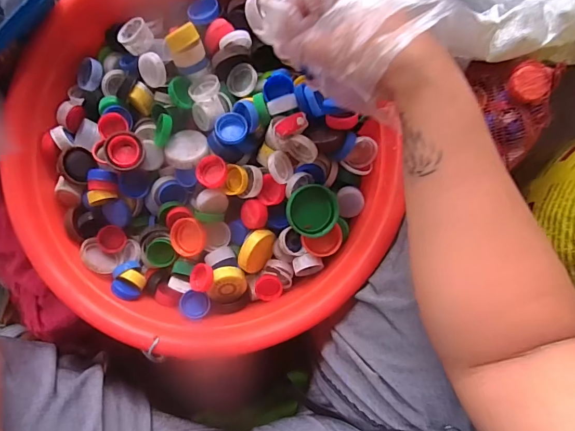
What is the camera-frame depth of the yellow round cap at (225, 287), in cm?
40.9
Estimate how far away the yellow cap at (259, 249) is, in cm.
41.1
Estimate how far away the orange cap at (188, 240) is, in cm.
41.3
